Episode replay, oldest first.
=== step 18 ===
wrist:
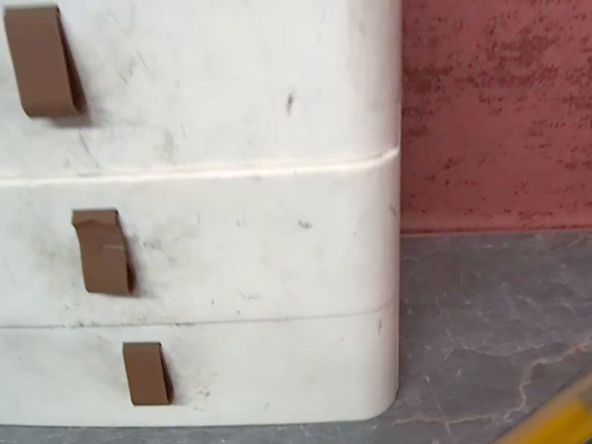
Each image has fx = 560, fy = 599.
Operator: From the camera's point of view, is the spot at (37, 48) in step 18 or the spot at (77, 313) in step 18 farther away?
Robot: The spot at (77, 313) in step 18 is the farther one.
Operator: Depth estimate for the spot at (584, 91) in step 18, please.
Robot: That's 17.1 inches.
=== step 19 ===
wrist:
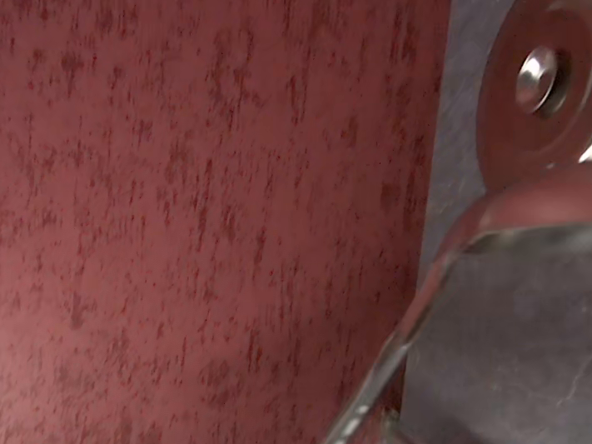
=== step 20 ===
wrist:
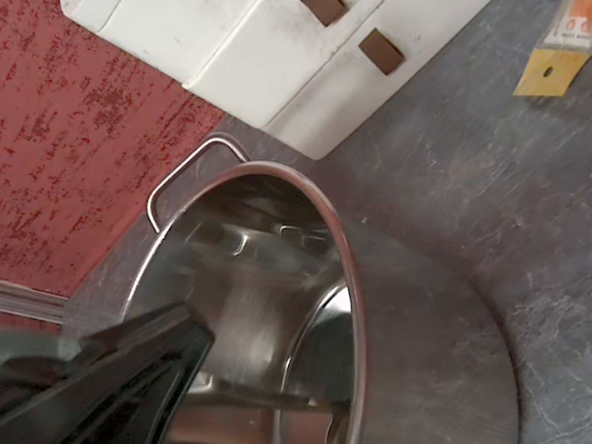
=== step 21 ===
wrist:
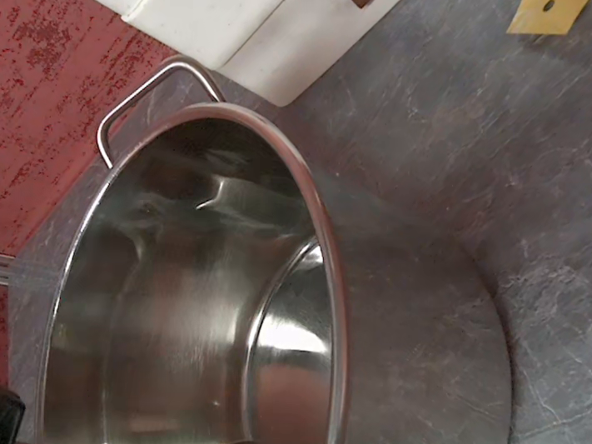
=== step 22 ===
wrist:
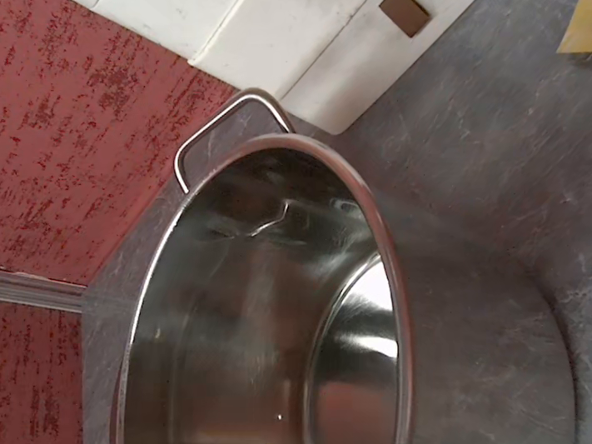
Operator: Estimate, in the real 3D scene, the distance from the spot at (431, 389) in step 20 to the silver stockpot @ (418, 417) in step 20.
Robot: The distance is about 0.7 inches.
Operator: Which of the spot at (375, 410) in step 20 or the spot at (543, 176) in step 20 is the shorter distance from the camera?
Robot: Looks like the spot at (375, 410) in step 20.
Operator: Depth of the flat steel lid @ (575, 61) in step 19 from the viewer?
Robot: The flat steel lid @ (575, 61) in step 19 sits about 20.9 inches away.
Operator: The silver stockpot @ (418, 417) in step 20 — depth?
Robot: Close to 10.3 inches.
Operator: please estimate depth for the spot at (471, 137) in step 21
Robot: Its depth is about 15.0 inches.
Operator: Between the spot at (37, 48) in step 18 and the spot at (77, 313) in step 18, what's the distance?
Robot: 4.8 inches or so.
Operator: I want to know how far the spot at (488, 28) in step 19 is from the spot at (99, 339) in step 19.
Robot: Around 24.2 inches, point to point.
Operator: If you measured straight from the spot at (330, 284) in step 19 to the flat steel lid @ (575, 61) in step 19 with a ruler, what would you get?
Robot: Just about 16.8 inches.
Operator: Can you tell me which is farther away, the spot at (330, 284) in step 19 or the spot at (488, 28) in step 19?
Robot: The spot at (330, 284) in step 19, by depth.
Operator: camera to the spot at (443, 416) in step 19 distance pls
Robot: It's roughly 26.9 inches from the lens.
